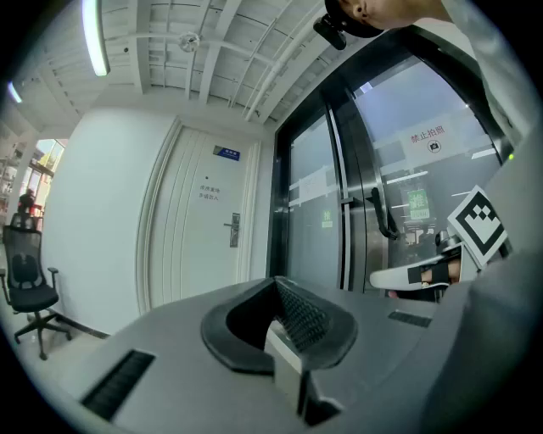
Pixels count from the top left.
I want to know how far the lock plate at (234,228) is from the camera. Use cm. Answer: 124.1 centimeters.
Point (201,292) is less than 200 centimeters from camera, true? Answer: Yes.
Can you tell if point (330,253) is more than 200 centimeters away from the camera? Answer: No.
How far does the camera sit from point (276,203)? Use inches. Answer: 56.4 inches.
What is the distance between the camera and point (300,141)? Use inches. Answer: 51.3 inches.
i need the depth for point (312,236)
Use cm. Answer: 99.5 centimeters.
